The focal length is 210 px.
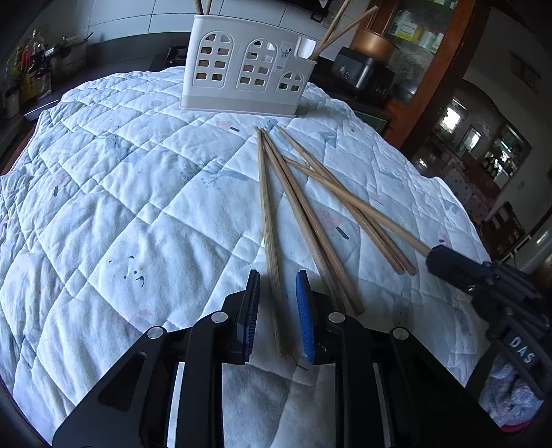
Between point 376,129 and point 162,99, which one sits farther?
point 376,129

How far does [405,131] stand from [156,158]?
3.850 feet

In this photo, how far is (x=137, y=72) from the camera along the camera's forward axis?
1.125ft

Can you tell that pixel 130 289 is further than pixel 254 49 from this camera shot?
No

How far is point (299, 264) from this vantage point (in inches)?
5.92

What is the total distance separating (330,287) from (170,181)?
0.507 ft

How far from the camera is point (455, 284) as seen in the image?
0.098 metres

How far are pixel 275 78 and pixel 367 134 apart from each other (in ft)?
0.823

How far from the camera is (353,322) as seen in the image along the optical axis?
74 mm

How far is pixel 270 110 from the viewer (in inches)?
12.04

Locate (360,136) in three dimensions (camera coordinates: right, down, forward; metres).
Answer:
(0.163, -0.173, 0.380)

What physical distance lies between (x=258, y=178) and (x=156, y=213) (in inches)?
3.91

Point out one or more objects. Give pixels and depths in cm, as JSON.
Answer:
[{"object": "quilted white cloth", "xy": [138, 207], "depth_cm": 13.8}, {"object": "white plastic utensil holder", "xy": [245, 69], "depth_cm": 23.6}, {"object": "black appliance", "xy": [362, 74], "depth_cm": 77.1}]

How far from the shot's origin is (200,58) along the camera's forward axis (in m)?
0.203

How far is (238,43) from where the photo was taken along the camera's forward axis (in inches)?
7.82

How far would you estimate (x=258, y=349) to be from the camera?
105 millimetres

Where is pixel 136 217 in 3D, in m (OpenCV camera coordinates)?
(-0.104, -0.004, 0.132)

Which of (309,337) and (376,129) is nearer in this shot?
(309,337)
